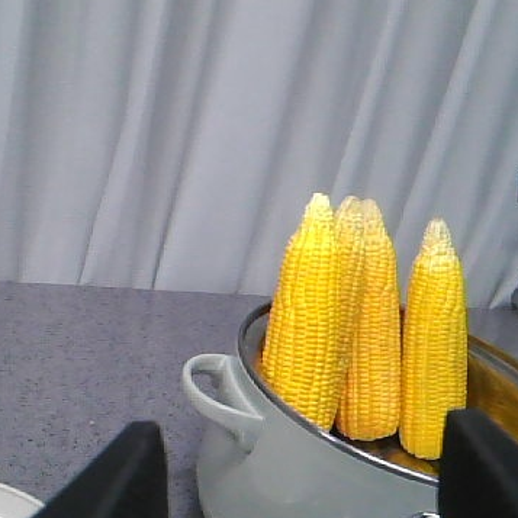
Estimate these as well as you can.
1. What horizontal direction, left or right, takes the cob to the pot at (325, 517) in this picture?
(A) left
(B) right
A
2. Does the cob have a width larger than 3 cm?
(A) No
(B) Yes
B
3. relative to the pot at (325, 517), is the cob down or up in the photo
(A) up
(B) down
A
